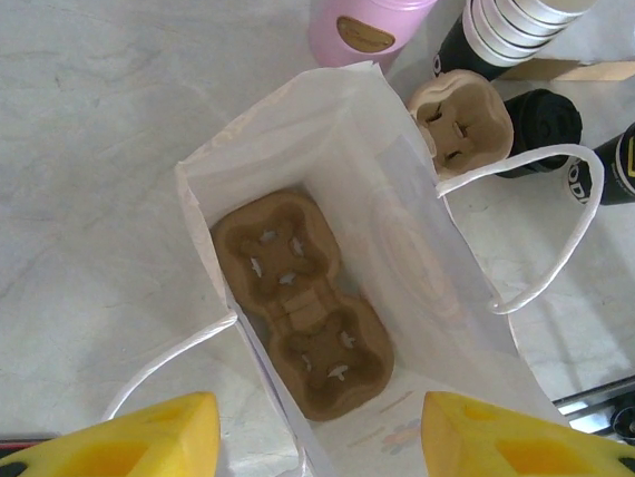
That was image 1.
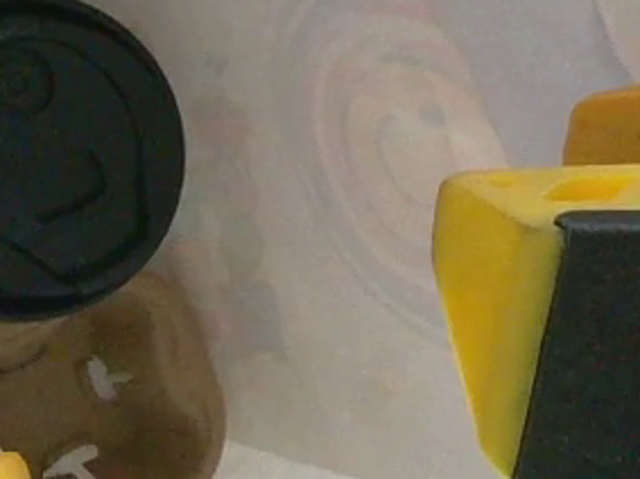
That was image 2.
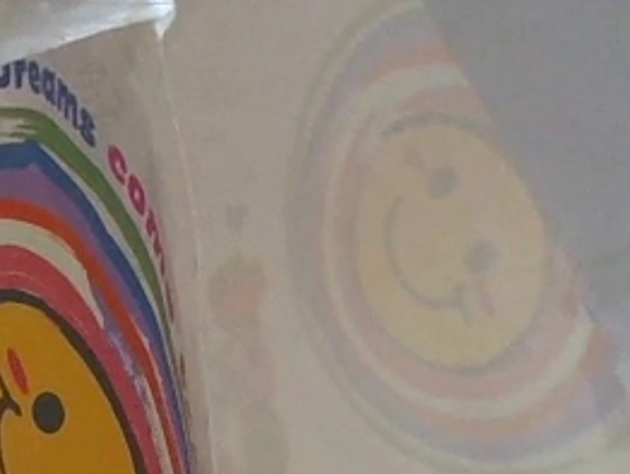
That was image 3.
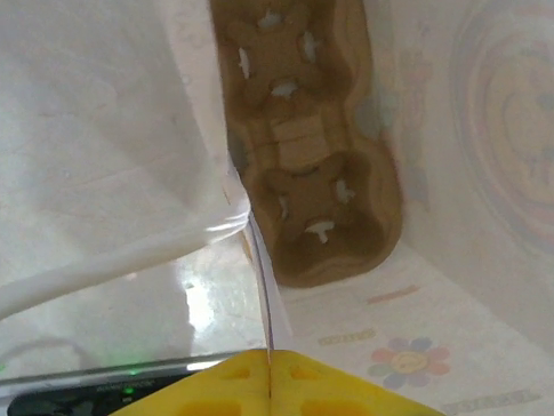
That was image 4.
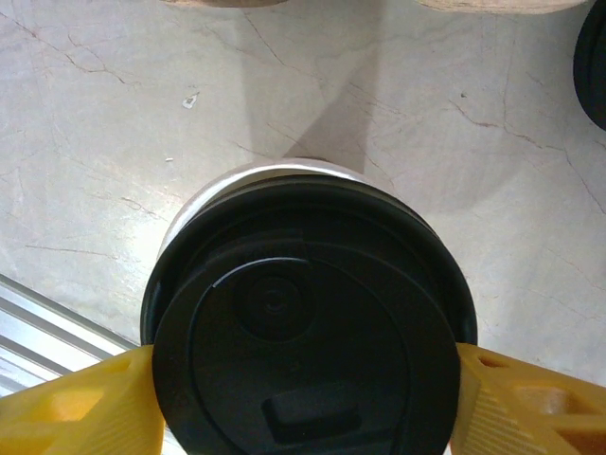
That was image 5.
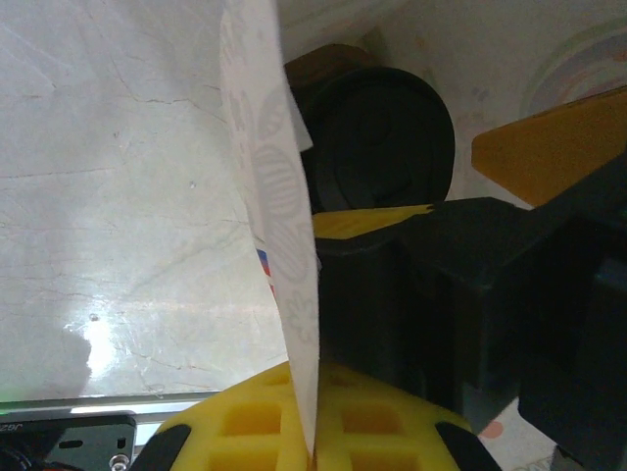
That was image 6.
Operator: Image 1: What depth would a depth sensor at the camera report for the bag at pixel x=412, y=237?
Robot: 27.9 centimetres
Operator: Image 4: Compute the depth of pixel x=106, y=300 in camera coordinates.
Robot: 36.0 centimetres
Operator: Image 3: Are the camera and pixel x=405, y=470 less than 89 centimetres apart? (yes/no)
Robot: Yes
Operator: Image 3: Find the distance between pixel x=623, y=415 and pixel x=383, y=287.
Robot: 11.4 centimetres
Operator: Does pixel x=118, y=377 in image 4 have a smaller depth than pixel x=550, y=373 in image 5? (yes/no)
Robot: No
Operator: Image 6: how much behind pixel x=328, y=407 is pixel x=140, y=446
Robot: 24.9 centimetres
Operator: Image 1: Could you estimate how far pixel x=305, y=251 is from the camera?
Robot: 43.9 centimetres
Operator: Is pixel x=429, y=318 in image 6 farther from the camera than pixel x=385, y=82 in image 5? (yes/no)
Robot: No
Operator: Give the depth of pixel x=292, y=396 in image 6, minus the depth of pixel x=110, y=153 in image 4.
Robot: -25.6 centimetres
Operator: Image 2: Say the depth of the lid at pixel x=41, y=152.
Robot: 22.8 centimetres
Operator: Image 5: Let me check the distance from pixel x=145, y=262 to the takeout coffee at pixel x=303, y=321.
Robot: 18.5 centimetres
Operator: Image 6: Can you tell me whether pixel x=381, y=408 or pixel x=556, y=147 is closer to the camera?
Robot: Pixel x=381, y=408
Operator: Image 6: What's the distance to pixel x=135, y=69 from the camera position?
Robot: 25.9 centimetres
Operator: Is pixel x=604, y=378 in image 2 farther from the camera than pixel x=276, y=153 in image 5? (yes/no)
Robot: No
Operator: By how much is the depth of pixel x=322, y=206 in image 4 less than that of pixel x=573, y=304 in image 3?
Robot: 6.7 centimetres
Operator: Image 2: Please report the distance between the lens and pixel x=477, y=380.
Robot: 10.6 centimetres
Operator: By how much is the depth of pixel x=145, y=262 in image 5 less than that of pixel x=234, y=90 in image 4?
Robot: 8.1 centimetres
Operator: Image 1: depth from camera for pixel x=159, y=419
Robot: 7.6 centimetres
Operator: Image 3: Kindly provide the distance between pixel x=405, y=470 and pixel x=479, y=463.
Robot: 3.1 centimetres
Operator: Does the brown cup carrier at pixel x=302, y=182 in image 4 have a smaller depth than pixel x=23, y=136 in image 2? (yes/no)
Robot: No
